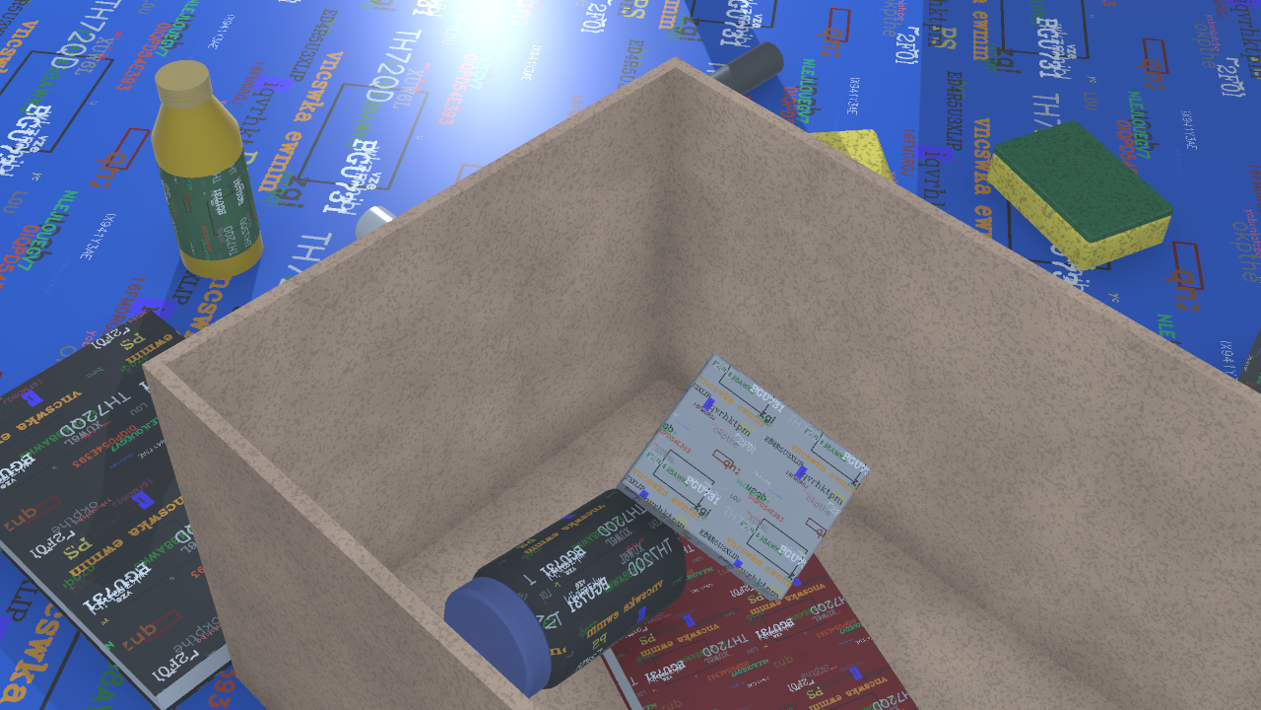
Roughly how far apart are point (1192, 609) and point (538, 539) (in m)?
0.291

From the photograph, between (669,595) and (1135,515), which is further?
(669,595)

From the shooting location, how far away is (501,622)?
65.6 centimetres

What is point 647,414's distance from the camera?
0.874 m

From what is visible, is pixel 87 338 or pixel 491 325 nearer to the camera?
pixel 491 325

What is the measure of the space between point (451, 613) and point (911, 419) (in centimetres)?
24.1

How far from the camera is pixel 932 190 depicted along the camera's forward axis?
1.024 meters

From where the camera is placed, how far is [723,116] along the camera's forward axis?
0.733m

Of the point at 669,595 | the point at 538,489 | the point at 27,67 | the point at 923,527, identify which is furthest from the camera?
the point at 27,67

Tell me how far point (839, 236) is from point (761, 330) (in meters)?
0.099

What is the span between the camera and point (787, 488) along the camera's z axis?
0.699m

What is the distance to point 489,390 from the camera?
0.769 metres

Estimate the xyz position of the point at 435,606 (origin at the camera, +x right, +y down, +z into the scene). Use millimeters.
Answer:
(-99, 128, 779)

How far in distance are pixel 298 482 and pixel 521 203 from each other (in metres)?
0.163

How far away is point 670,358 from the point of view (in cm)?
87.7

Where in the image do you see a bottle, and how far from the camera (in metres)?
(204, 175), 0.896 metres

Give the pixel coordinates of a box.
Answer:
(744, 478)

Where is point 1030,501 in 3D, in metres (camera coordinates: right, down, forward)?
(0.187, 0.068, 0.713)

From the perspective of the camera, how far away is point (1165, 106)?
109.5cm
